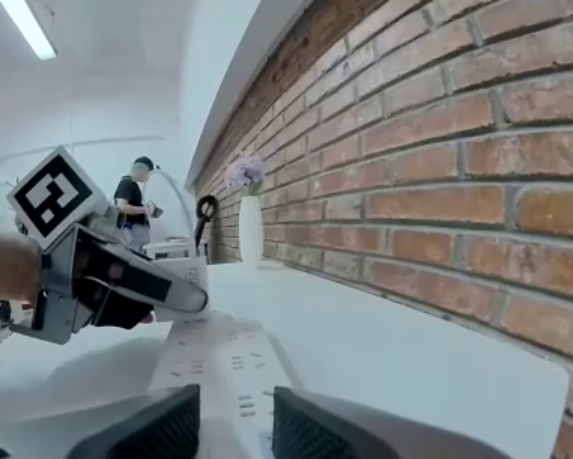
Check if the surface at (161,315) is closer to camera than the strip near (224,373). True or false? False.
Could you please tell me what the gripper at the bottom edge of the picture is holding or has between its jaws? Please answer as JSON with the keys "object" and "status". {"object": "long white object with small slots or markings", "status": "between the jaws, but it is not clear whether it is gripped"}
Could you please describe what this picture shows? A gripper's dark jaws reach over a white table beside a brick wall, with a long white slotted object in front of them, another gripper bearing a square marker on the left, a vase of flowers, and a person in the background.
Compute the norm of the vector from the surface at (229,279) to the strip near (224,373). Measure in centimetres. Straight line: 44 cm.
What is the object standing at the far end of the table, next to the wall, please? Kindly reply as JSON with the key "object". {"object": "white vase with purple flowers"}
